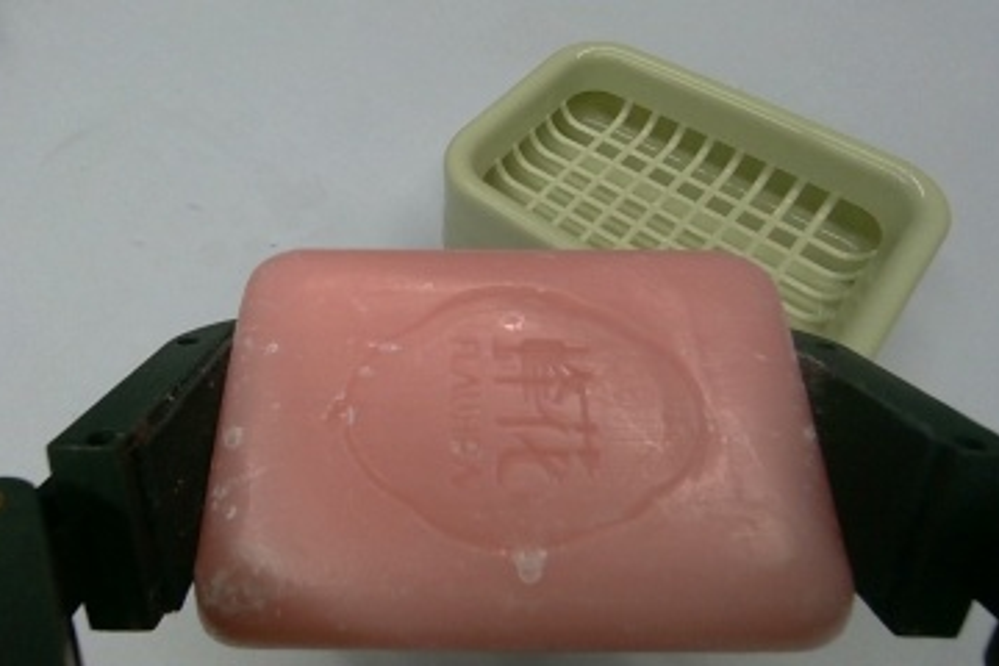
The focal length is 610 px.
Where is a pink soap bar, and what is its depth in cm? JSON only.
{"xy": [517, 475], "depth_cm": 6.8}
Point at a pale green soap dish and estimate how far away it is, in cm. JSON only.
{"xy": [625, 156], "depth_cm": 19.2}
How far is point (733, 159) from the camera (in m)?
0.186
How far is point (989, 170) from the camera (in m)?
0.203
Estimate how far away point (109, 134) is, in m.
0.236
